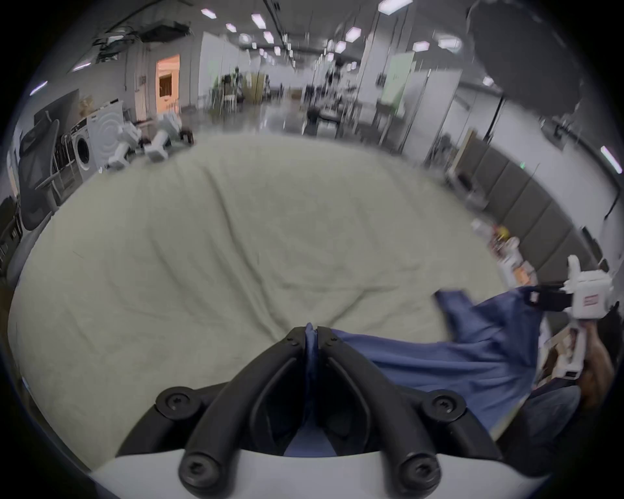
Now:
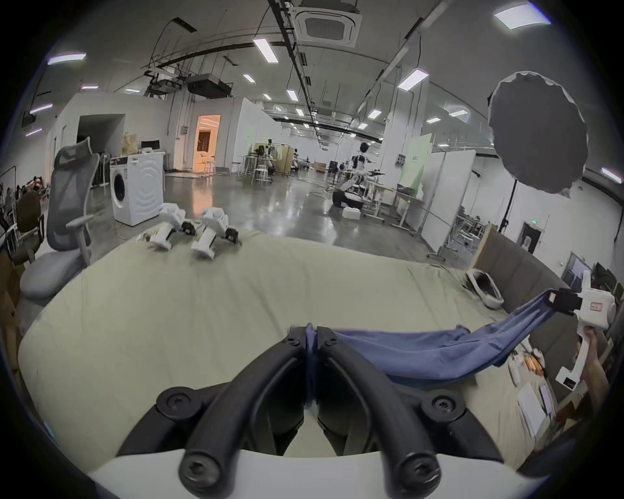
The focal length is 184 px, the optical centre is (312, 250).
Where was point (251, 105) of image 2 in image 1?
[213, 38]
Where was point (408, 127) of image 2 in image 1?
[390, 49]
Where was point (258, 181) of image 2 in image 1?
[226, 110]
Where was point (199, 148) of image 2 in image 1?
[161, 94]
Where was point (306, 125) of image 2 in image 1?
[277, 50]
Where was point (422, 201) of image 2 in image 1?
[403, 119]
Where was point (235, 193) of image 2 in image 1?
[204, 126]
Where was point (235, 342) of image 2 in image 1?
[171, 205]
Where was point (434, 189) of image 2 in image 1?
[416, 107]
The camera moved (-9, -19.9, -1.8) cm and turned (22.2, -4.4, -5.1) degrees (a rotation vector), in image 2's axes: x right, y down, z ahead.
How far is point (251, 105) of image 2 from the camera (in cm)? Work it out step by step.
In image 1: (213, 38)
Lens distortion: too large to triangulate
Depth by eye ≈ 535.5 cm
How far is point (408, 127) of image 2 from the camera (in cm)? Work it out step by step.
In image 1: (390, 49)
Lens distortion: too large to triangulate
Depth by eye ≈ 462.5 cm
